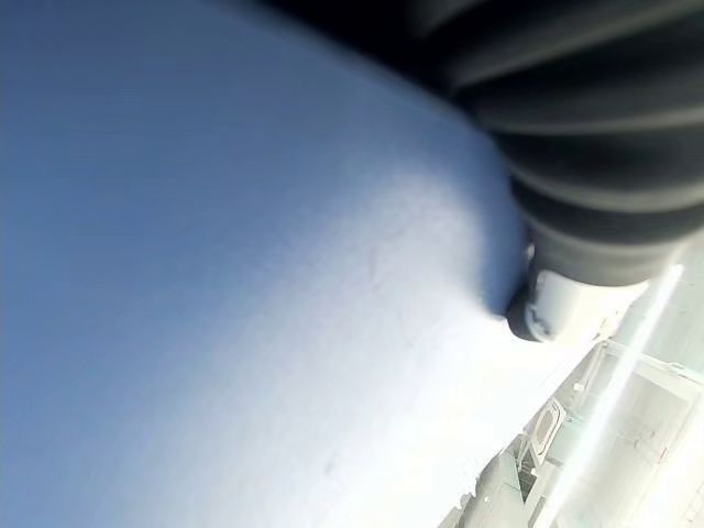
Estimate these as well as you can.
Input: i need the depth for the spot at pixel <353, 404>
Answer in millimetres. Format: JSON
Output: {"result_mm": 77}
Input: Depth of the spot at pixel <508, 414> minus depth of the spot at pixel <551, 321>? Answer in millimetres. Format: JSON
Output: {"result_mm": 38}
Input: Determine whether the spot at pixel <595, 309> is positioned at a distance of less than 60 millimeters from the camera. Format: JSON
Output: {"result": false}
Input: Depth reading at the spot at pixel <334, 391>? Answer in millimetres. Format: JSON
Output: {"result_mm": 72}
